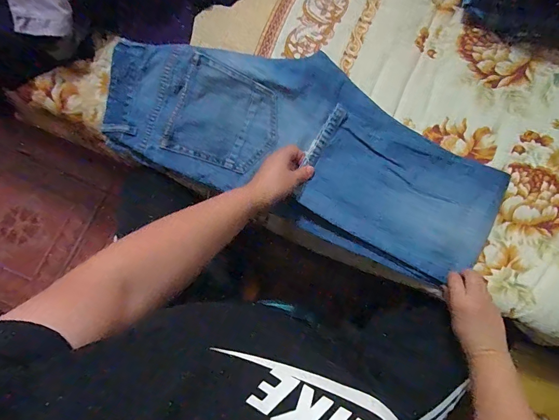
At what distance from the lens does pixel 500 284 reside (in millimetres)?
492

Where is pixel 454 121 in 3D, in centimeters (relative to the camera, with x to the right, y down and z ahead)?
(28.5, -14.3, 54.9)

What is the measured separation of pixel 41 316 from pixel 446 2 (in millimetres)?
730

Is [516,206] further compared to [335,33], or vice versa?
[335,33]

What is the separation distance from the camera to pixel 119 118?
59.5cm

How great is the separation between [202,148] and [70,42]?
0.917 ft

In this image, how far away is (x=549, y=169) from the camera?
1.657 feet

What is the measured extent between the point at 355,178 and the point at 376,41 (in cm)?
24.8

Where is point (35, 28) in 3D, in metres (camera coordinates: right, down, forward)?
(-0.365, -0.273, 0.572)

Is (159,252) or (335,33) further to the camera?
(335,33)

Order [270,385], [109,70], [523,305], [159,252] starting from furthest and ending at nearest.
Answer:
1. [109,70]
2. [523,305]
3. [159,252]
4. [270,385]

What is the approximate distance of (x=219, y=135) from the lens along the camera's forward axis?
571 mm

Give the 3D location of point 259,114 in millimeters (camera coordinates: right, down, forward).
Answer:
(-30, -152, 568)

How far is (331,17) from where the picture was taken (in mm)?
604

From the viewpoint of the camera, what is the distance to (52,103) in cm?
65.5

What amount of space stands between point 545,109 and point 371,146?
0.29 m

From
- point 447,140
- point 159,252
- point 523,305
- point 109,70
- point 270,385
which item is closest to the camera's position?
point 270,385

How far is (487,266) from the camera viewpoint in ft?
1.64

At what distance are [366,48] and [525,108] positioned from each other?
0.28 metres

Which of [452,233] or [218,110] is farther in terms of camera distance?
[218,110]

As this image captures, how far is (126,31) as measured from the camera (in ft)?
2.04

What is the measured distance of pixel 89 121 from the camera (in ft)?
2.05

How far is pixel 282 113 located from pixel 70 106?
14.10 inches
